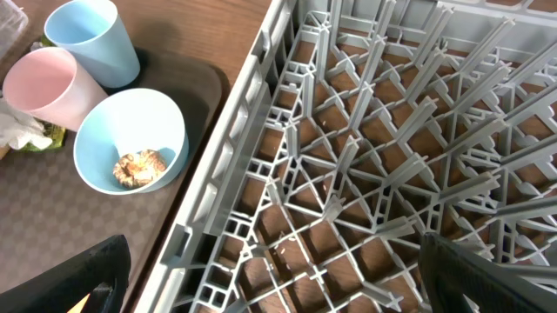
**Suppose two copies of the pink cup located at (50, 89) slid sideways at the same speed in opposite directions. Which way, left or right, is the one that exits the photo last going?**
right

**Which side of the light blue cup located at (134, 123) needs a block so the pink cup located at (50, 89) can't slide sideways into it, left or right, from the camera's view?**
left

